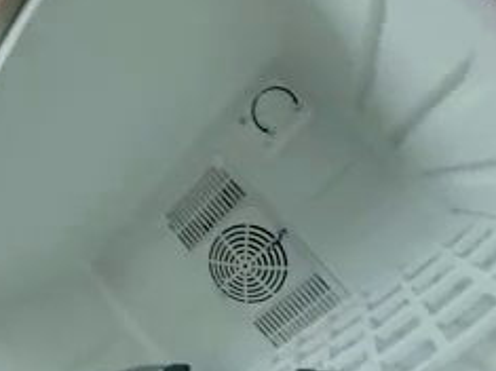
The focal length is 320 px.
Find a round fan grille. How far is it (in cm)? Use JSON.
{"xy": [250, 264], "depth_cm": 31.3}
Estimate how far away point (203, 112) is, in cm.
29.5
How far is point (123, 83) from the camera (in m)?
0.190
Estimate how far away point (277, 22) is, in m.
0.230
